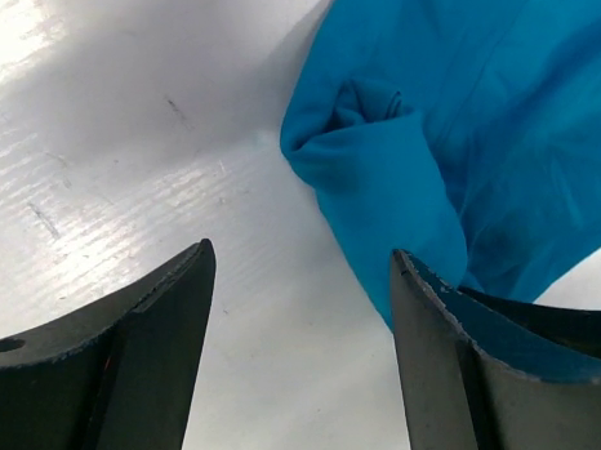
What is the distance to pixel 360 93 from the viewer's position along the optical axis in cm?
21.4

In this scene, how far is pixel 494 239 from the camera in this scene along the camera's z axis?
27.2 cm

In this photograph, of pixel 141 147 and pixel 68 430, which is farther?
pixel 141 147

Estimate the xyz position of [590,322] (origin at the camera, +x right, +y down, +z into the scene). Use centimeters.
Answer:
(10.7, 3.6, 18.4)

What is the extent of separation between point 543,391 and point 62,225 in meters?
0.188

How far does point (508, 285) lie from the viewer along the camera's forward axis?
0.288 meters

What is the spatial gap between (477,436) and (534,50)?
227 mm

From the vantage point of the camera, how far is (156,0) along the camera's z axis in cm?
17.8

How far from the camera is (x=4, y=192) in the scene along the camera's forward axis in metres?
0.184

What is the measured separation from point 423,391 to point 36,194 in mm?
156

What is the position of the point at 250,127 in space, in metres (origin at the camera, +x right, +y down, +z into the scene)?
(-0.020, -0.041, 0.209)

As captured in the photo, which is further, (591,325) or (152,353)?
(591,325)

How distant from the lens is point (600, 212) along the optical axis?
0.295 m

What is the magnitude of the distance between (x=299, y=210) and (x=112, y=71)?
0.098 metres

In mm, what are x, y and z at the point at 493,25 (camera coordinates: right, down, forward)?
(91, -94, 228)

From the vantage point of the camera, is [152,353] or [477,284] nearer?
[152,353]

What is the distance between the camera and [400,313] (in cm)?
13.4

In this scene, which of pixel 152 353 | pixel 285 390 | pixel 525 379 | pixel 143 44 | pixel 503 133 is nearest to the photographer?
pixel 525 379

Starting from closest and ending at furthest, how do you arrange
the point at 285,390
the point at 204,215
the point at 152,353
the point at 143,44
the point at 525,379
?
the point at 525,379
the point at 152,353
the point at 143,44
the point at 204,215
the point at 285,390

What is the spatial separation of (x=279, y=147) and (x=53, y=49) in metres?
0.092

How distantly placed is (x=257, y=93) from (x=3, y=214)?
10.5 cm

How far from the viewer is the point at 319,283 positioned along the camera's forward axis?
0.828 feet

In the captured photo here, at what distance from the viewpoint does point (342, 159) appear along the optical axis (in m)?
0.199
